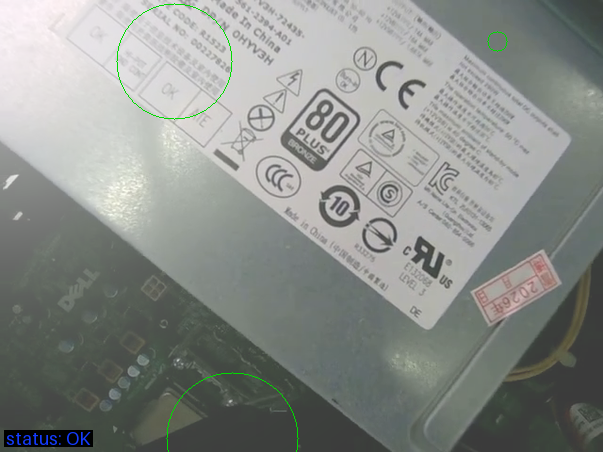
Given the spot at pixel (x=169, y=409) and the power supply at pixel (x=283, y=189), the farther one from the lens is the spot at pixel (x=169, y=409).
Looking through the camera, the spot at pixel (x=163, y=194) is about 2.4 inches away.
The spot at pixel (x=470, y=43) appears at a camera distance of 2.5 inches.
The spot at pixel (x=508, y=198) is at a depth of 2.5 inches.
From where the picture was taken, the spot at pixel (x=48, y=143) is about 2.3 inches away.
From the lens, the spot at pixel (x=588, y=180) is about 2.6 inches away.
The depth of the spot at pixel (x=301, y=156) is 2.4 inches.
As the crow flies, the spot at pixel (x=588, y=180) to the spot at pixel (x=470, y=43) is 1.2 inches.
